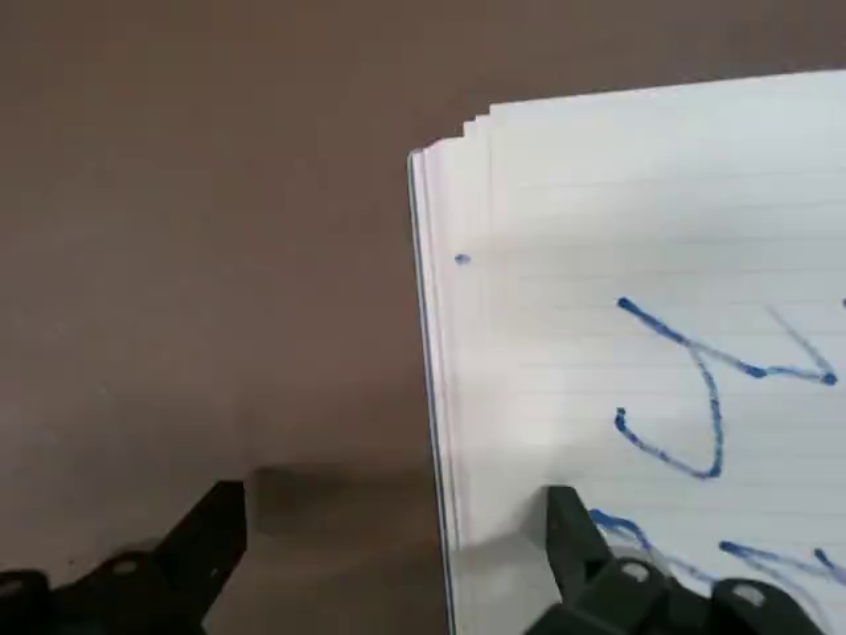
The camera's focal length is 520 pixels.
Along its own axes, the gripper should go toward the notebook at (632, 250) by 64 mm to the right and 72 mm up.
The notebook appears at a camera distance of 137 mm.
